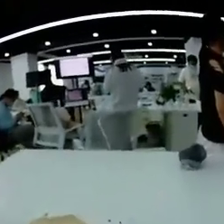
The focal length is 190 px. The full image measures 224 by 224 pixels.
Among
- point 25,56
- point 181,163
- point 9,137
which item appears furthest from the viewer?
point 25,56

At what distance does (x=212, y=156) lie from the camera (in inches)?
35.86

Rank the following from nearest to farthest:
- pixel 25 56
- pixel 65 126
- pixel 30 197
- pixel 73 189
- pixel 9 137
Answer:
pixel 30 197, pixel 73 189, pixel 65 126, pixel 9 137, pixel 25 56

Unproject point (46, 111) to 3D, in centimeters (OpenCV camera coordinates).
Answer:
(-68.4, -1.8, 193.9)

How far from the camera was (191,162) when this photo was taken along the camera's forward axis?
769 mm

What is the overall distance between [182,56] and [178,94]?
3.63m

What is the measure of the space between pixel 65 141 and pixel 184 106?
1937 mm

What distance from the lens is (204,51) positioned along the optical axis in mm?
1003

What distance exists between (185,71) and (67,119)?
2.82 metres

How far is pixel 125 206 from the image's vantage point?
0.54m

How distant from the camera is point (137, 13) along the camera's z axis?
3.54 meters

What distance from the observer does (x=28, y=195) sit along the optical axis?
600 millimetres

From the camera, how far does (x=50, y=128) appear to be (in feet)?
6.68

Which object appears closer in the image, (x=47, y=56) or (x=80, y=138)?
(x=80, y=138)

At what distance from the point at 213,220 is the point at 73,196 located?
0.47m

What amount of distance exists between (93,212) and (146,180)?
0.28 meters

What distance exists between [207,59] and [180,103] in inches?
82.06

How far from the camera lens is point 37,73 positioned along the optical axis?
382.2cm

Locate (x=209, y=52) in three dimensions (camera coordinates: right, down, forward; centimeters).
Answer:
(57.1, -36.5, 97.4)

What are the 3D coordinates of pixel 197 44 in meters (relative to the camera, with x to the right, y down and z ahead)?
(2.537, -2.068, 5.026)

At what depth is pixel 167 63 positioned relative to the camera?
6047mm

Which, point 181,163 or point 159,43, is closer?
point 181,163

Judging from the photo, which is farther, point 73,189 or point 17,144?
point 17,144
